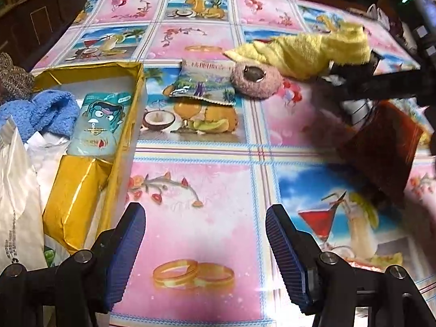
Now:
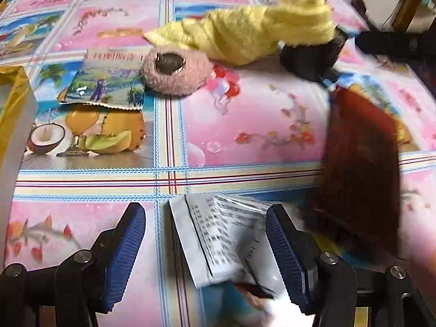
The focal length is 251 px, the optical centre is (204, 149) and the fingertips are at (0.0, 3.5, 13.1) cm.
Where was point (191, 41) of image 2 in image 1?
[265, 59]
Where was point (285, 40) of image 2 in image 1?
[335, 60]
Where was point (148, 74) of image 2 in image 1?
[239, 80]
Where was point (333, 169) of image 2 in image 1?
[370, 153]
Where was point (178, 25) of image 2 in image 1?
[251, 47]
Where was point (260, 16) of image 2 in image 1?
[318, 42]
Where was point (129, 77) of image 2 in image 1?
[222, 82]
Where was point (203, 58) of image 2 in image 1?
[276, 72]
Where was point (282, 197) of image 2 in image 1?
[338, 167]
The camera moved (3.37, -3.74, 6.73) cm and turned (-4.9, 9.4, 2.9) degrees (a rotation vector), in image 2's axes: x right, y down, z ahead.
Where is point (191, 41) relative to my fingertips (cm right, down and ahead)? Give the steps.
Match in image 1: (265, 59)
Lens distortion: too large to triangulate
Depth by eye ~ 22.9 cm
Right of the camera ~ -1.3 cm
Down from the camera ~ -10.6 cm
From the fingertips = (right, down, depth) - fingertips = (-1.3, -10.6, 22.9) - (0.0, 3.5, 13.1) = (-1.3, -14.1, 9.8) cm
If I closed now, would that point be between the fingertips? no
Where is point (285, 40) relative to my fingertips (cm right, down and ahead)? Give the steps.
Match in image 1: (335, 60)
Lens distortion: too large to triangulate
Depth by eye ~ 19.7 cm
Right of the camera ~ 7.1 cm
Down from the camera ~ -9.6 cm
From the fingertips = (right, down, depth) - fingertips = (7.1, -9.6, 19.7) - (0.0, 3.5, 13.1) = (7.1, -13.1, 6.6) cm
If I closed now, would that point be between the fingertips? no
